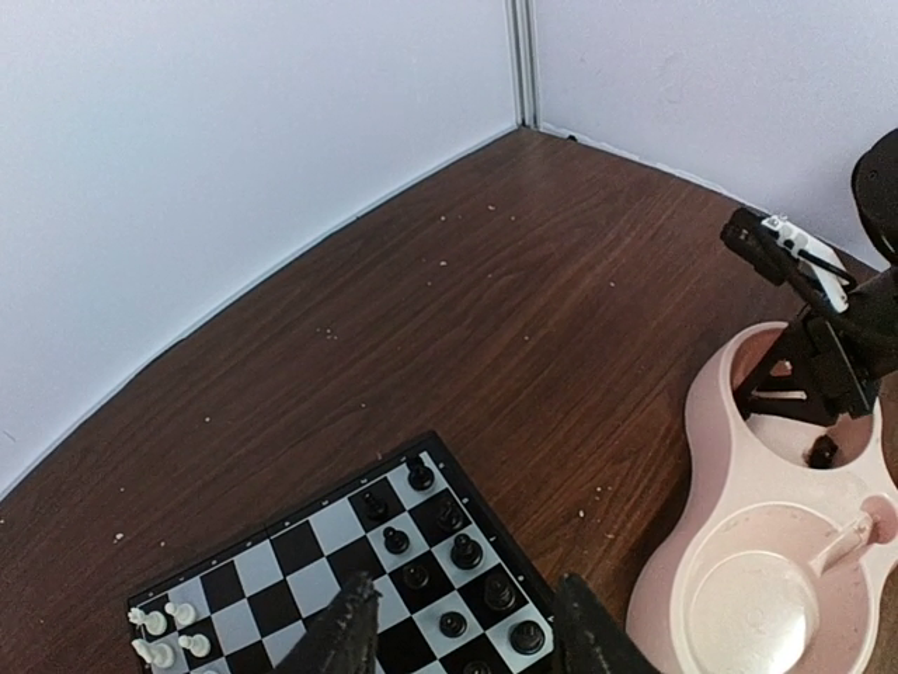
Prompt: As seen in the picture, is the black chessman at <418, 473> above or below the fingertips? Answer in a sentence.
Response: In the picture, the black chessman at <418, 473> is above the fingertips.

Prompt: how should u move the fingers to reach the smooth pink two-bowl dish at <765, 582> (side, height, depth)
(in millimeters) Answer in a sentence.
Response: Go 190 millimetres right, 142 millimetres down and 90 millimetres forward.

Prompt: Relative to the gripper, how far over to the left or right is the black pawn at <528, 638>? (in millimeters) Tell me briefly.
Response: 35 millimetres right, roughly.

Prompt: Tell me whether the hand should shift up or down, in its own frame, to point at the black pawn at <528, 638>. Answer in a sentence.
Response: To aim directly at the black pawn at <528, 638>, the end effector must shift, in its own frame, down.

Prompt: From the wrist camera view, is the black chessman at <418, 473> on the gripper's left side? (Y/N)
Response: Y

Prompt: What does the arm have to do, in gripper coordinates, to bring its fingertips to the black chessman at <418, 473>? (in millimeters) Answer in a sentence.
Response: The TCP reaches the black chessman at <418, 473> after a tool-frame translation of 32 millimetres left, 113 millimetres down and 180 millimetres forward.

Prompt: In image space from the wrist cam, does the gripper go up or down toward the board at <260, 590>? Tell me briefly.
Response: Down from the camera's view.

